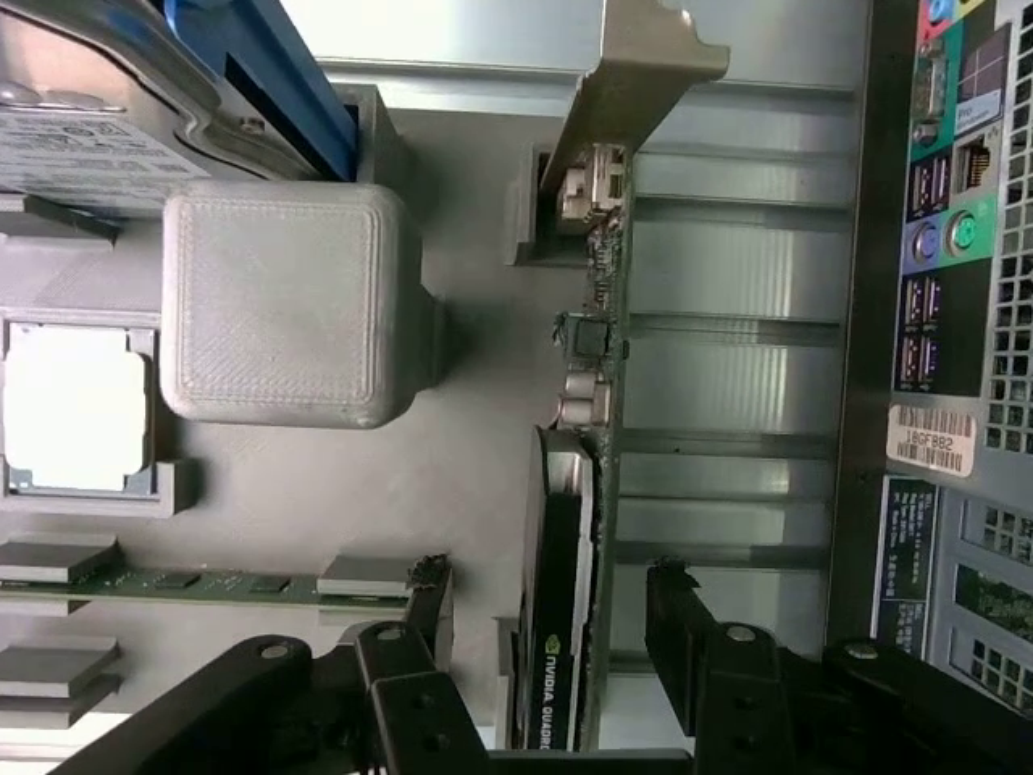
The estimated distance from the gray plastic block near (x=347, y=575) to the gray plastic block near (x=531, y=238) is 0.116 m.
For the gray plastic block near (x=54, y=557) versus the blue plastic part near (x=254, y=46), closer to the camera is the blue plastic part.
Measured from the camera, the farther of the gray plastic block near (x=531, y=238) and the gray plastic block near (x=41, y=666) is the gray plastic block near (x=41, y=666).
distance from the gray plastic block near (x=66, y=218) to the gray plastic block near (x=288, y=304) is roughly 0.161 m
